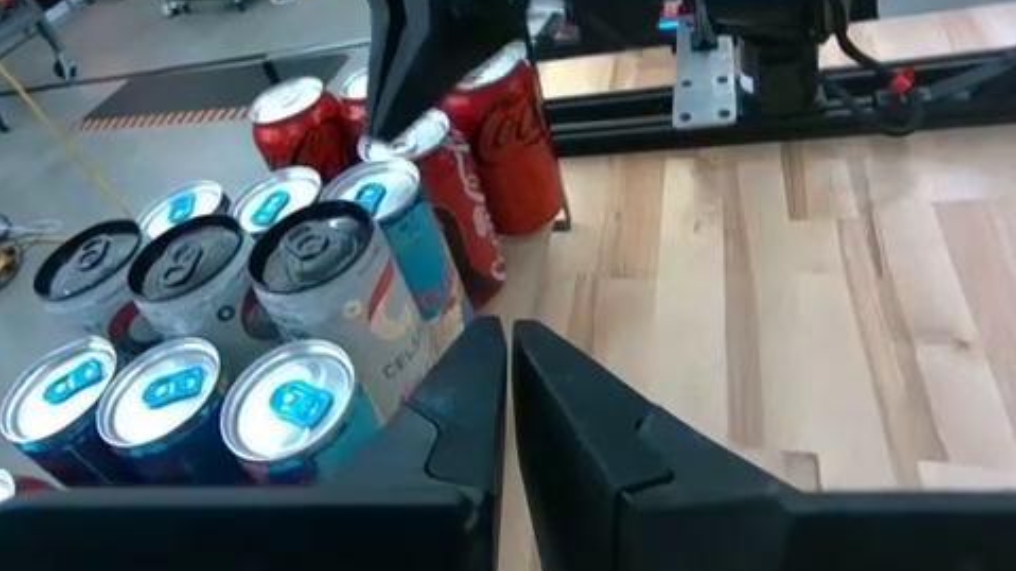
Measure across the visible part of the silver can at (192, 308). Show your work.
Real span ~ 4.4 cm
Edges: (162, 333), (245, 268)
Span in pixels = sqrt((245 - 162)**2 + (333 - 268)**2) = 105 px
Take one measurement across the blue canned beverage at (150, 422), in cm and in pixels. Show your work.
Real span ~ 4.7 cm
Edges: (101, 432), (222, 408)
Span in pixels = sqrt((222 - 101)**2 + (432 - 408)**2) = 123 px
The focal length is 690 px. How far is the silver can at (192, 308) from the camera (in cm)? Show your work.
Distance = focal length * real span / span in pixels = 690 * 4.4 / 105 = 28.9 cm
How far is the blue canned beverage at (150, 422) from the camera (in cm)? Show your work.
Distance = focal length * real span / span in pixels = 690 * 4.7 / 123 = 26.4 cm
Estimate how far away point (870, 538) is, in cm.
3.5
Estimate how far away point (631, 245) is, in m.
0.509
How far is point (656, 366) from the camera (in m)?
0.423
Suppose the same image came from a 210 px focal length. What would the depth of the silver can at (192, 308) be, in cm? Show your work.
Distance = focal length * real span / span in pixels = 210 * 4.4 / 105 = 8.8 cm
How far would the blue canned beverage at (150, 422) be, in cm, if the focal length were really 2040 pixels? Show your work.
Distance = focal length * real span / span in pixels = 2040 * 4.7 / 123 = 78.0 cm
